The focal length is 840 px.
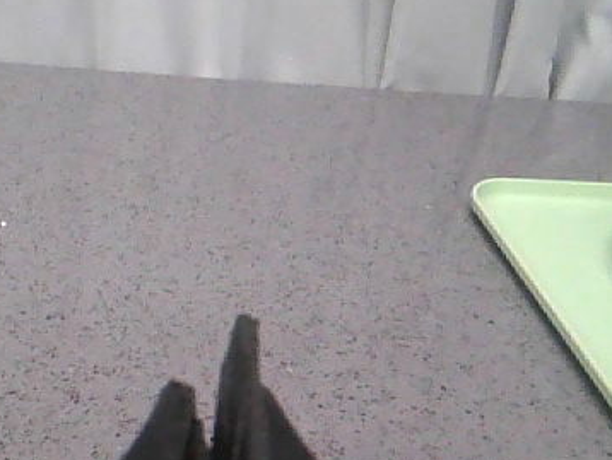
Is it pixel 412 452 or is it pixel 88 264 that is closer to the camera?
pixel 412 452

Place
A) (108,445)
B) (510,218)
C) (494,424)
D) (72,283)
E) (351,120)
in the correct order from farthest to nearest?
(351,120), (510,218), (72,283), (494,424), (108,445)

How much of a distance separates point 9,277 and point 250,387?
369 millimetres

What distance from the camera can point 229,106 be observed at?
71.6 cm

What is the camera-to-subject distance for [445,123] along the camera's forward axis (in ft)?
2.442

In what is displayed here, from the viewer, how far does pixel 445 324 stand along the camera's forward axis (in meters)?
0.469

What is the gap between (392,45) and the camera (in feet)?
2.574

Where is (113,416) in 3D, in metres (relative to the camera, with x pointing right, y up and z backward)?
(-0.086, -0.083, -0.366)

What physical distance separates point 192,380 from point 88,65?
1.455 feet

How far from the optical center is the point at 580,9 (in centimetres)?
80.9

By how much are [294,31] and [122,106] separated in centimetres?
18.1

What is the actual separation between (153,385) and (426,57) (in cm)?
50.2

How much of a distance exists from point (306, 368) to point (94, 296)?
122 millimetres

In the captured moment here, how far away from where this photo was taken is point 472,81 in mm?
816

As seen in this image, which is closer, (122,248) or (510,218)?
(122,248)

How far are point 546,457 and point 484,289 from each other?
0.136 m

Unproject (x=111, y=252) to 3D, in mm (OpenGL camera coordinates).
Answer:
(-114, -13, -486)

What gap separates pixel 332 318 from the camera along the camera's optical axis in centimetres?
45.7

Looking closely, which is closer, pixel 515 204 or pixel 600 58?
pixel 515 204

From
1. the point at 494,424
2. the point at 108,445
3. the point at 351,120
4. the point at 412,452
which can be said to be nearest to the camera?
the point at 108,445

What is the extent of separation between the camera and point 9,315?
1.372 ft

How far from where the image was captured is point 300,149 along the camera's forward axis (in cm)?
65.6

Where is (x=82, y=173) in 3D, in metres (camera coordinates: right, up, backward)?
(-0.154, 0.039, -0.569)
